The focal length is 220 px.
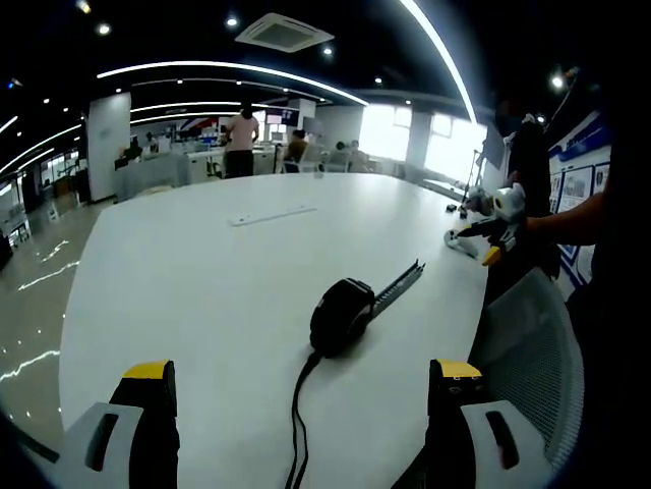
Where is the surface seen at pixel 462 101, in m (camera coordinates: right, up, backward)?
(3.291, 3.463, -2.926)

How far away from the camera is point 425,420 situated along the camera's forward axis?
170 millimetres

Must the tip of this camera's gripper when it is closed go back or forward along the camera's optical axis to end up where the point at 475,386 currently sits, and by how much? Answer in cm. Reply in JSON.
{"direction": "back", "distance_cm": 5.4}

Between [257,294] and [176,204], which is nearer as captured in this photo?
[257,294]

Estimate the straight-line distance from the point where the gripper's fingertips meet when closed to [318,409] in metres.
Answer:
0.12

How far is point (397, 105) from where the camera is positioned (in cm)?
445.6

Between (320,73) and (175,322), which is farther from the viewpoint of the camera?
(320,73)

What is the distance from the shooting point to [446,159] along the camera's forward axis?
406.0 cm

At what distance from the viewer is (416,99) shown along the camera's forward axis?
12.827ft

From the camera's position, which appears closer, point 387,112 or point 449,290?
point 449,290

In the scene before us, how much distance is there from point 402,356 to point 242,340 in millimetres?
210

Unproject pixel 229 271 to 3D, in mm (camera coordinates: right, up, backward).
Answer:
(-150, -22, -371)

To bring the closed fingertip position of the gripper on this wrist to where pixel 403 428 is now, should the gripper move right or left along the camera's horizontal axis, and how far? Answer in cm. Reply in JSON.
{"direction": "right", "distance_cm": 9.4}

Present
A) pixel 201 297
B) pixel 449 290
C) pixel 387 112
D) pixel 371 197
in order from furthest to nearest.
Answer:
pixel 387 112 > pixel 371 197 > pixel 449 290 > pixel 201 297

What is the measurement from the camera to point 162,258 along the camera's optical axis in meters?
0.38

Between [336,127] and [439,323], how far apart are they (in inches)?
285.87

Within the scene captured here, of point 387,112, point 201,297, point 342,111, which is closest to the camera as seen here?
point 201,297

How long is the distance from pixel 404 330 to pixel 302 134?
3.44 meters

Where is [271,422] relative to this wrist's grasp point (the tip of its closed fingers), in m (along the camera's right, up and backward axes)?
(-0.045, -0.103, -0.052)

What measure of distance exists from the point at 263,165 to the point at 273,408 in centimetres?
371.2

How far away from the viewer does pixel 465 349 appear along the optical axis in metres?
0.26

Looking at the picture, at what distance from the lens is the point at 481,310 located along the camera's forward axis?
34.2cm

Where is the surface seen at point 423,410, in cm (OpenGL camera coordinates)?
(12.9, -17.4, -18.2)

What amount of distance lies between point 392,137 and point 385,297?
19.747ft

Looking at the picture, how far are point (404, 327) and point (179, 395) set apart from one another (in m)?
0.32

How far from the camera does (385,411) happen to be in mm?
185

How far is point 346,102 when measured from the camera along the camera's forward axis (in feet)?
17.84
